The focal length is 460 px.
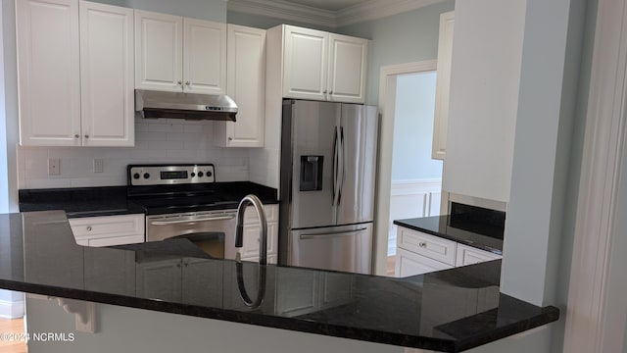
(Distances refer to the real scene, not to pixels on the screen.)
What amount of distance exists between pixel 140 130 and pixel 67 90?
0.70m

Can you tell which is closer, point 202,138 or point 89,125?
point 89,125

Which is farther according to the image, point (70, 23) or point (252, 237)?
point (252, 237)

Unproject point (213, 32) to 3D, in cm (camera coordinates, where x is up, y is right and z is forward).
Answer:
(117, -82, 377)

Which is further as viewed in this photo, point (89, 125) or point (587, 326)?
point (89, 125)

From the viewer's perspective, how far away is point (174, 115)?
11.5ft

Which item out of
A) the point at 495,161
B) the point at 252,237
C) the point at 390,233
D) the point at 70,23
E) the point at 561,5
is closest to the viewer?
the point at 561,5

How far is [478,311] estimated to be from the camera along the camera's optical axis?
113 cm

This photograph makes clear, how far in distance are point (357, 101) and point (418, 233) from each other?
158cm

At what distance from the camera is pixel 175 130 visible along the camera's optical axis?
13.3 ft

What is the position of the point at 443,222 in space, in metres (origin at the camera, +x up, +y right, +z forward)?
(-0.33, 0.93, 3.30)

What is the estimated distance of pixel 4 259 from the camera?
133 cm

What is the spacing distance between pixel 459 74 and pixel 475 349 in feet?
2.75

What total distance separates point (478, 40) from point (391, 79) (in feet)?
9.02

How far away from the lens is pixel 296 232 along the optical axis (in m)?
3.88

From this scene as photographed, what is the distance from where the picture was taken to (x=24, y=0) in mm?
3064

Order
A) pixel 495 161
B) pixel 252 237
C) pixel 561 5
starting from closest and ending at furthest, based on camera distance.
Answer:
pixel 561 5 < pixel 495 161 < pixel 252 237

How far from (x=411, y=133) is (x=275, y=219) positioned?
8.67 feet

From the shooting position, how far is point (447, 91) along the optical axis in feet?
10.4

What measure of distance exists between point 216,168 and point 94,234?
134 centimetres

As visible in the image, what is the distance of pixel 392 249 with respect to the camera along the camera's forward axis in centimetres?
588

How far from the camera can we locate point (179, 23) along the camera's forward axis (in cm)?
362

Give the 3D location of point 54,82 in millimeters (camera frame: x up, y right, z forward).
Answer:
(656, -1818, 3234)
